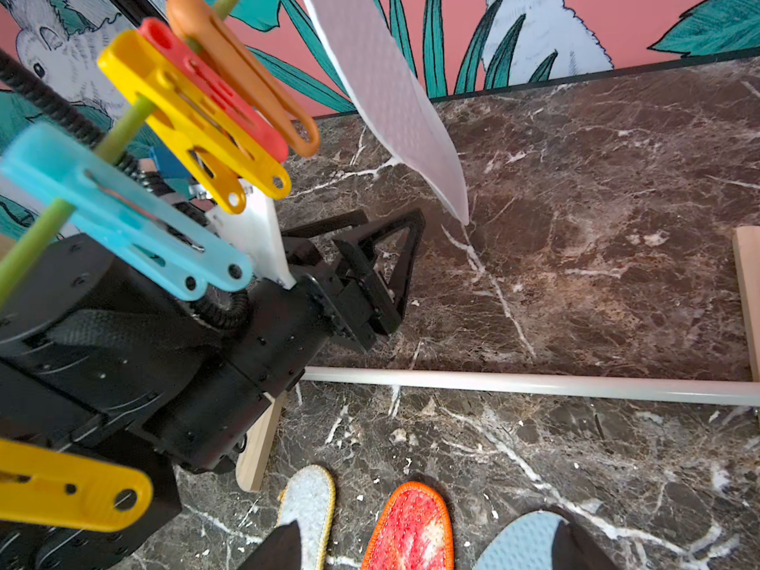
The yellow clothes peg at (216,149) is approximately two centimetres in width.
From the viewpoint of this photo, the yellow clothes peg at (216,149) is twelve centimetres away.
